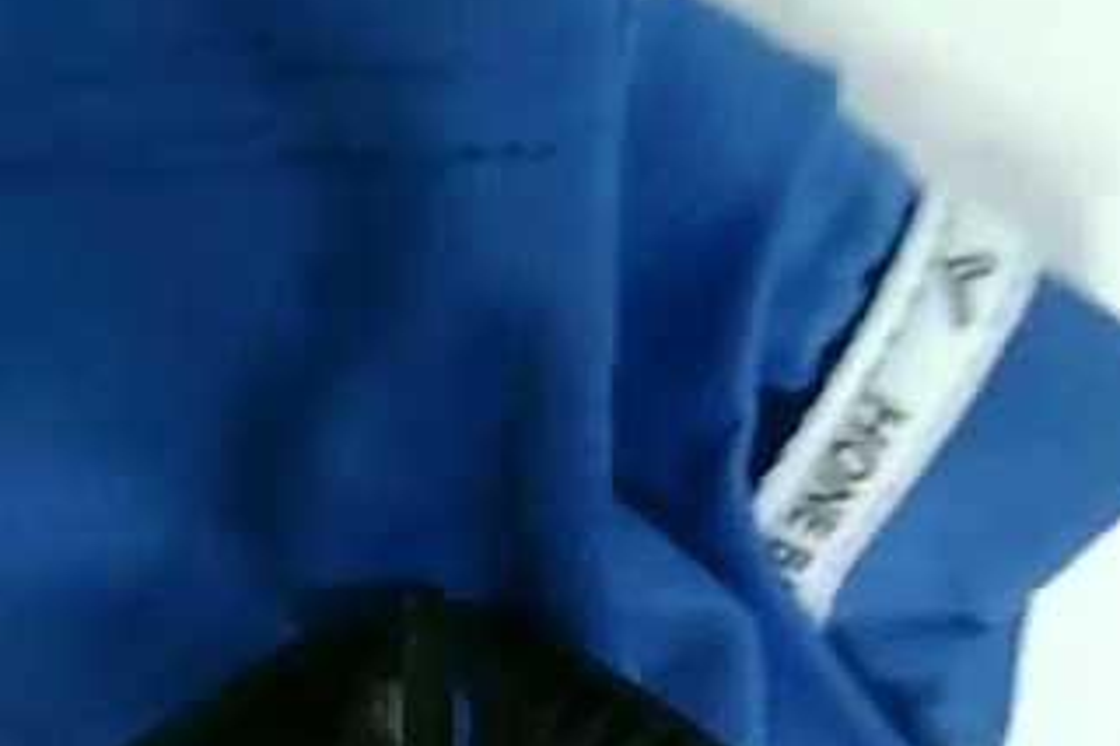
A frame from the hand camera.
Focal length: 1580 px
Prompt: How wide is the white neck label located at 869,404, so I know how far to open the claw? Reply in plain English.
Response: Approximately 0.011m.

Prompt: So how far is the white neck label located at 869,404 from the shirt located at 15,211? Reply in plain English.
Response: About 0.070m apart.

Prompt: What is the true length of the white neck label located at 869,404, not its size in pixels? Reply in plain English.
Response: 0.034m end to end.

